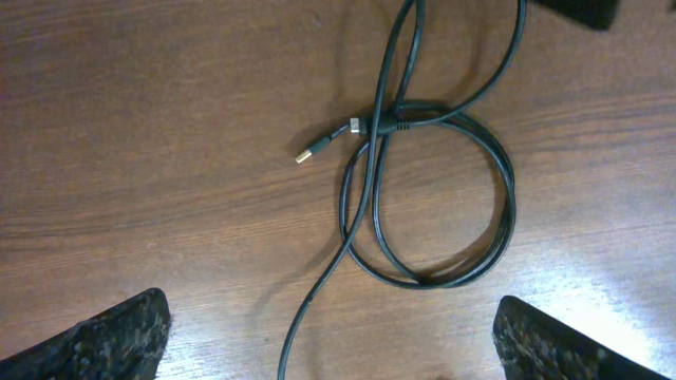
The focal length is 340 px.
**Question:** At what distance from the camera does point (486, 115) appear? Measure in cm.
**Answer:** 27.1 centimetres.

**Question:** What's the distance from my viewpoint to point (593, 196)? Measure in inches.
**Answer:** 10.8 inches.

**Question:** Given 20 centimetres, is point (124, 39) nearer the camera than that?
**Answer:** Nope.

